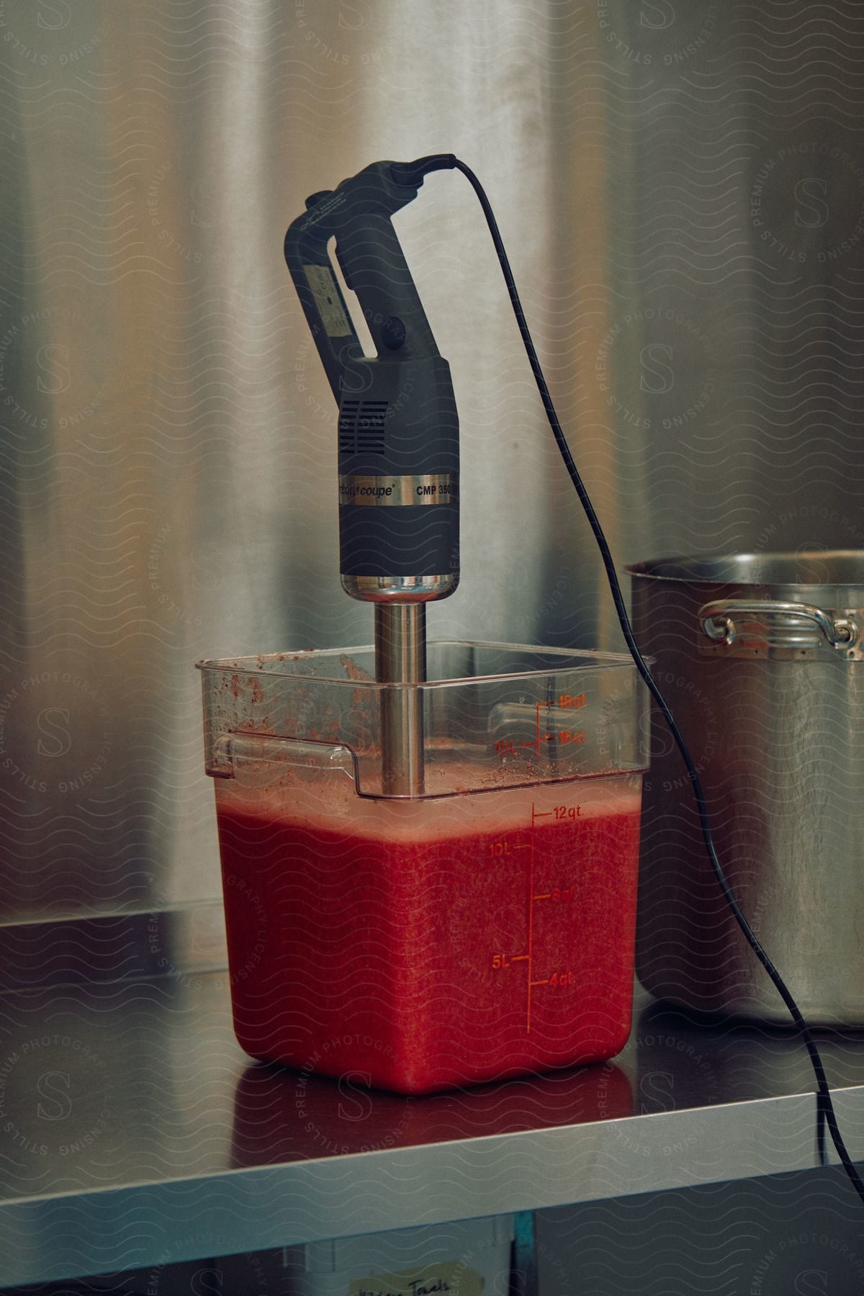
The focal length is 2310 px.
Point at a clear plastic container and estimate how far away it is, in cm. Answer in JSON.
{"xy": [432, 868], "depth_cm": 177.3}
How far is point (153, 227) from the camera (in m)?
2.14
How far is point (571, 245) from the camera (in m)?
2.29
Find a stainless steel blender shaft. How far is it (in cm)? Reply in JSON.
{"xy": [400, 701], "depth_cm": 177.9}
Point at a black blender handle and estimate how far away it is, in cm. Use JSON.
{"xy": [361, 273], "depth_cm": 183.0}
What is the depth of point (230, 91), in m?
2.15
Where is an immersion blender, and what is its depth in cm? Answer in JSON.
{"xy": [384, 440], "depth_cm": 179.1}
